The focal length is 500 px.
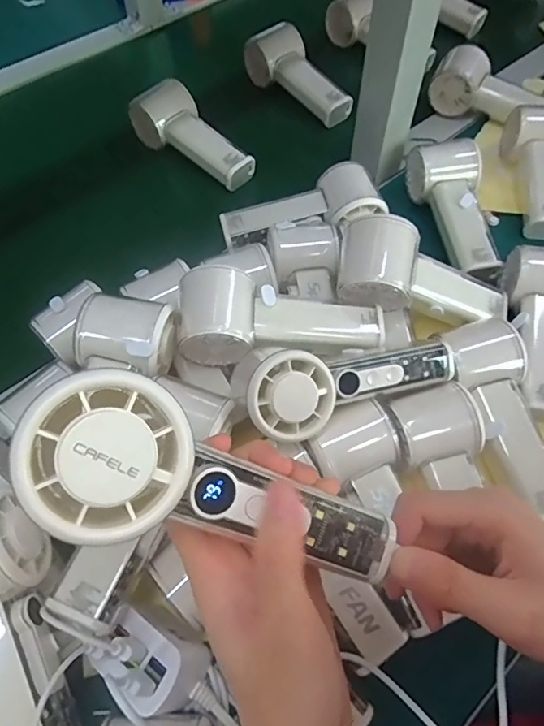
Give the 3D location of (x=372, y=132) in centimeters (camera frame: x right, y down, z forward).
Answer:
(9.9, -22.7, 49.0)

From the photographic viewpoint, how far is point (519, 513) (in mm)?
219

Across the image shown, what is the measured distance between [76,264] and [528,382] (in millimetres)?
490

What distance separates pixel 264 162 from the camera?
2.217ft

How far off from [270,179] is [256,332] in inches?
15.35

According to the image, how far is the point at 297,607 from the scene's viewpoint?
0.564 ft

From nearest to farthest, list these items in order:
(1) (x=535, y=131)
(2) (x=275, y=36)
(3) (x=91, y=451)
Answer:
(3) (x=91, y=451) → (1) (x=535, y=131) → (2) (x=275, y=36)

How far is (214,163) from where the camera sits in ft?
1.716

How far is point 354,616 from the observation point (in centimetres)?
30.2

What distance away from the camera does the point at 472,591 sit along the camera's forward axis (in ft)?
0.673

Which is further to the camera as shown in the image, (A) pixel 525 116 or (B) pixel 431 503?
(A) pixel 525 116

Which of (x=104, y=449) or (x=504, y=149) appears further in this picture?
(x=504, y=149)

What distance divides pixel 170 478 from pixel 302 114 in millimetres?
581

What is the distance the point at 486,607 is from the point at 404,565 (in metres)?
0.036

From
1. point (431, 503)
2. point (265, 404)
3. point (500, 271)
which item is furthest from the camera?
point (500, 271)

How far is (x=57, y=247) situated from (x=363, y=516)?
0.498m

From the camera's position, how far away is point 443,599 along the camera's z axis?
206 mm

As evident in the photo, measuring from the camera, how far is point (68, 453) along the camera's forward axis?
0.157 meters

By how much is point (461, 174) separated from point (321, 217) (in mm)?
146

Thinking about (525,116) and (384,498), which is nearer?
(384,498)

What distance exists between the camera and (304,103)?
0.595 metres

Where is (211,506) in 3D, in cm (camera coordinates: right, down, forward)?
(-2.3, 5.3, 18.5)

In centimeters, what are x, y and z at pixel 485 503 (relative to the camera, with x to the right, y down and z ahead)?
(9.4, 6.2, 21.9)
